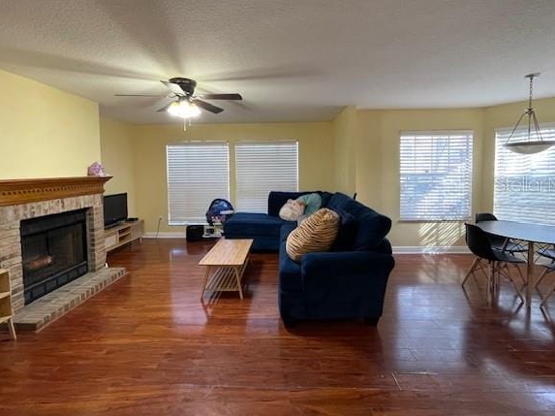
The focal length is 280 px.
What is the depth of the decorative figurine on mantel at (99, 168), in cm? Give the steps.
Edge pixels: (87, 174), (108, 174)
Real size ≈ 29.9 cm
Size in the image = 108 − 87 = 21 px
Distance = focal length × real size / size in the image = 280 × 29.9 / 21 = 398.7 cm
